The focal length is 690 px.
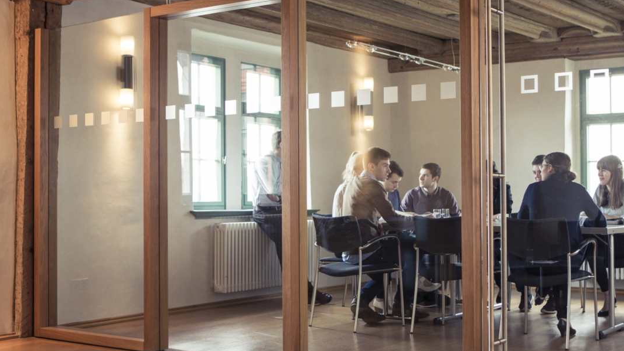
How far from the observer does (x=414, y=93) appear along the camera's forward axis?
383cm

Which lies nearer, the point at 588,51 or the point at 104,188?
the point at 588,51

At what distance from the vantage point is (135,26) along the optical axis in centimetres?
500

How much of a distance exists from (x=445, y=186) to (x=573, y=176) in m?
0.68

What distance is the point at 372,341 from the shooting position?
3.92 m

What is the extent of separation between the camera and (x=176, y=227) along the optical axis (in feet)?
15.8

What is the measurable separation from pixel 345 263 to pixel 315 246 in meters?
0.24

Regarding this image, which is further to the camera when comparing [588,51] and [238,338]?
[238,338]

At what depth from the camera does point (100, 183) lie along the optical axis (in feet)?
17.1

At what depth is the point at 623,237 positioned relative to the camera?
3.34 meters

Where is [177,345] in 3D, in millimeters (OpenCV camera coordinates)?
(-933, 1184, 4834)

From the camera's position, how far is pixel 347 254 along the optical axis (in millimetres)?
4110

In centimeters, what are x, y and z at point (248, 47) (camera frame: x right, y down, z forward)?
(-40, -82, 443)

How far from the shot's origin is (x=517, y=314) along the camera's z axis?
139 inches

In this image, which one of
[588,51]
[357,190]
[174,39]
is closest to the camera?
[588,51]

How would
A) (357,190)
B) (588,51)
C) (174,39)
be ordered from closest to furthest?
(588,51) < (357,190) < (174,39)

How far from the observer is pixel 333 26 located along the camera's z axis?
4195 millimetres

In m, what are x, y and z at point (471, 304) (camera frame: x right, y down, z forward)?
(0.84, 0.67, 3.58)

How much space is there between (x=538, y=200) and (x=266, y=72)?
1.86 metres

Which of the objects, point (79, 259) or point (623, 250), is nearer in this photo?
point (623, 250)

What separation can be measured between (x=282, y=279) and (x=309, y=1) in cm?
173

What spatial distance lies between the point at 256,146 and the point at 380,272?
1155mm

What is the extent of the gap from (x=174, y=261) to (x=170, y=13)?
1709mm
